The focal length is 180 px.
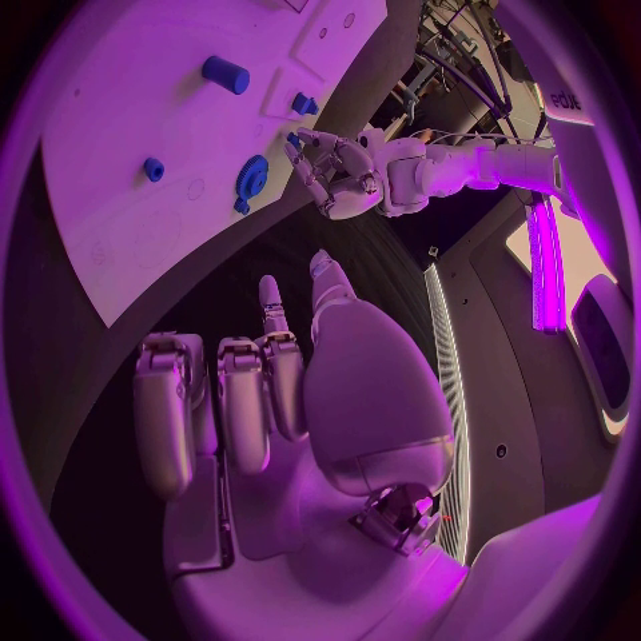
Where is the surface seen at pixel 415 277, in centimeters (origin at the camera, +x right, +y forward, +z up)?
(154.2, 247.6, 52.7)

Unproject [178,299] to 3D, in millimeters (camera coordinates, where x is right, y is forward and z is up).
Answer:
(-242, 263, 29)

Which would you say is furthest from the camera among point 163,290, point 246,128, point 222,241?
point 222,241

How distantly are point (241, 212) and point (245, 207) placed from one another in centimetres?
1.2

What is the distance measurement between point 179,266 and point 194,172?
124 mm

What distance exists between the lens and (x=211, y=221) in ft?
0.741

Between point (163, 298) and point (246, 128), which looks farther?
point (163, 298)

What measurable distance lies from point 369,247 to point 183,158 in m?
1.636

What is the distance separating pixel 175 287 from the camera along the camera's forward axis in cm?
23.8

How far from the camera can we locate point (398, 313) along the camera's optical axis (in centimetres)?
153.2

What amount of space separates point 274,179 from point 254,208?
0.062 metres

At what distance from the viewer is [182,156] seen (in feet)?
0.378

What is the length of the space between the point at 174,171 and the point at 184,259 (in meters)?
0.128

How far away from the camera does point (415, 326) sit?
1.739 meters

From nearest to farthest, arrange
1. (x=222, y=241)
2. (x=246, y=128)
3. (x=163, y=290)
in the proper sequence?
(x=246, y=128) < (x=163, y=290) < (x=222, y=241)

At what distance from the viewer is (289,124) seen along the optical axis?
21.7 centimetres

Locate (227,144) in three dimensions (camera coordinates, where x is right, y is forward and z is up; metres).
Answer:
(-0.101, 0.155, 0.162)

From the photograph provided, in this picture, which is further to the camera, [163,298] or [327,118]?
[327,118]

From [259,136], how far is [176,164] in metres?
0.122

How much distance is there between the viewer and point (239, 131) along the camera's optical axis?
155mm

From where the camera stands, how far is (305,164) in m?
0.235

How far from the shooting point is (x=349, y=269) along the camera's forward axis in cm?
117.4

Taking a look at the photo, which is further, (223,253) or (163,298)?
(223,253)
